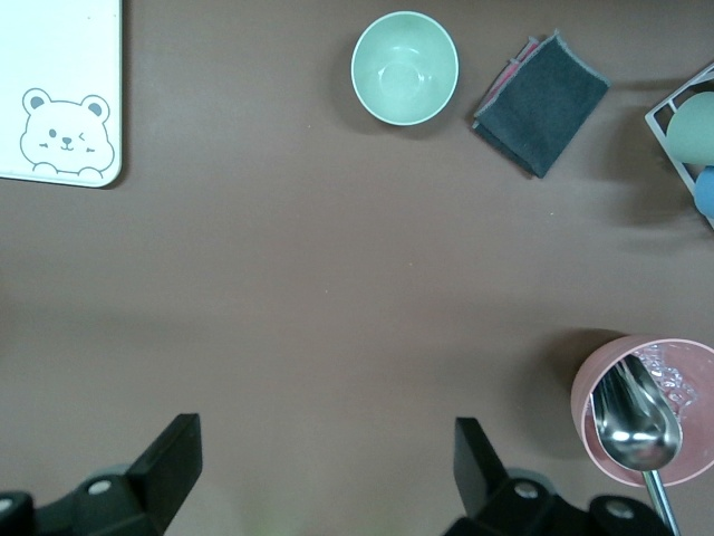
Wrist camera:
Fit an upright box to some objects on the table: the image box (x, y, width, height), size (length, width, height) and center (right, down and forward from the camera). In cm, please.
mint green bowl: [351, 11, 108, 115], [11.7, 11.3, 4.9], [5.5, -22.7, 50.2] cm
dark green cloth: [473, 34, 137, 144], [14.3, 11.0, 2.2], [22.2, -19.5, 52.1] cm

